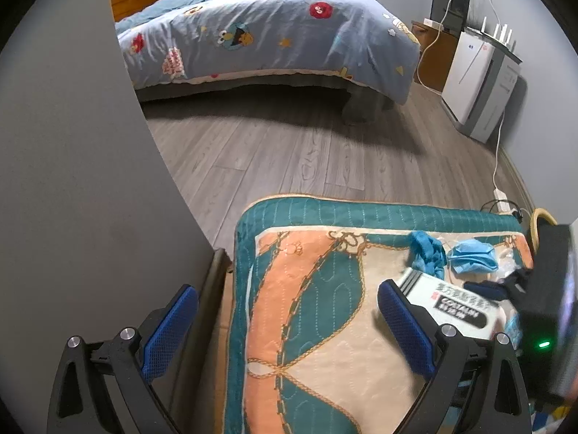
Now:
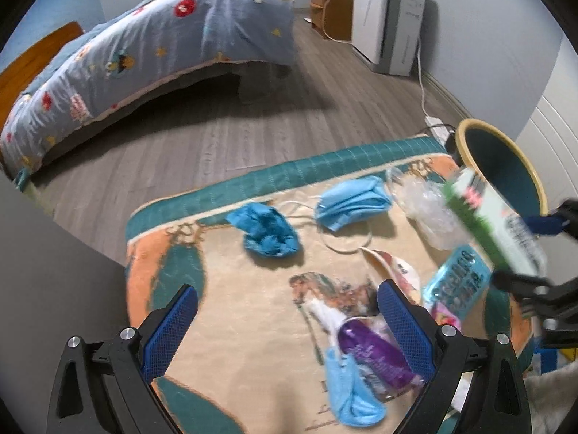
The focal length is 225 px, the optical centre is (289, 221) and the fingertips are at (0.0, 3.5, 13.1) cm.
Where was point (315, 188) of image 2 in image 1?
[450, 236]
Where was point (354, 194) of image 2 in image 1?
[478, 251]
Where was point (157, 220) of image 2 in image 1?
[314, 218]
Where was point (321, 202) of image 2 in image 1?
[458, 247]
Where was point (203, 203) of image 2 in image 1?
[368, 219]
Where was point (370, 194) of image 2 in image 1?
[487, 255]
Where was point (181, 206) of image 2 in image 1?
[345, 214]
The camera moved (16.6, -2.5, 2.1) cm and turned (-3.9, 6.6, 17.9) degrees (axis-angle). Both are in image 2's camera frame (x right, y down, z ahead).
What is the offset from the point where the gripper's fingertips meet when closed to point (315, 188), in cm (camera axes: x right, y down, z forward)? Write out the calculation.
In image 1: (450, 236)
Lens distortion: too large to triangulate
Depth by eye ≈ 27.0 cm
Right of the camera = (x − centre x) × depth / focal length = (315 − 289) × 27.0 / 225 = 3.1 cm
Down from the camera = (y − centre y) × depth / focal length = (188 − 221) × 27.0 / 225 = -4.0 cm
From the fingertips = (right, down, depth) − fingertips = (3.1, -4.0, 27.0) − (0.0, 3.5, 13.1) = (3.1, -7.5, 13.9) cm
Between the fingers? no
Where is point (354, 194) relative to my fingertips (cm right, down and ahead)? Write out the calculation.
In image 1: (478, 251)
Lens distortion: too large to triangulate
Depth by eye ≈ 23.8 cm
Right of the camera ≈ 7.1 cm
Down from the camera ≈ -3.0 cm
From the fingertips = (right, down, depth) − fingertips = (7.1, -3.0, 23.8) − (0.0, 3.5, 13.1) = (7.1, -6.5, 10.7) cm
Between the fingers? no
